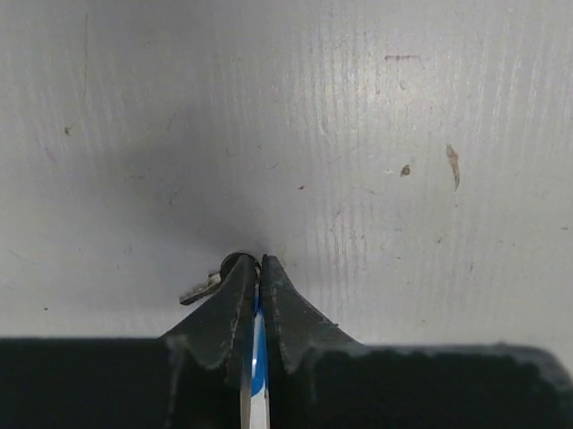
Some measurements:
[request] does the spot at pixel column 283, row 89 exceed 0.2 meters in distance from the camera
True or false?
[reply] False.
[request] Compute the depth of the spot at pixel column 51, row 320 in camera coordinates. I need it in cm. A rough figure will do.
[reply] 16 centimeters.
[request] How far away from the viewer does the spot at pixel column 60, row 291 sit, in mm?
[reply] 152 millimeters.
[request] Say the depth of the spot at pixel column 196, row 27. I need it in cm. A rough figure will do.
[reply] 13 centimeters.
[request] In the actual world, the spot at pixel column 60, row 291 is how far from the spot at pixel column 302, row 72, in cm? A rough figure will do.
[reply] 11 centimeters.
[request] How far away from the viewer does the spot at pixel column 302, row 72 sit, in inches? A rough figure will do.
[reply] 5 inches.
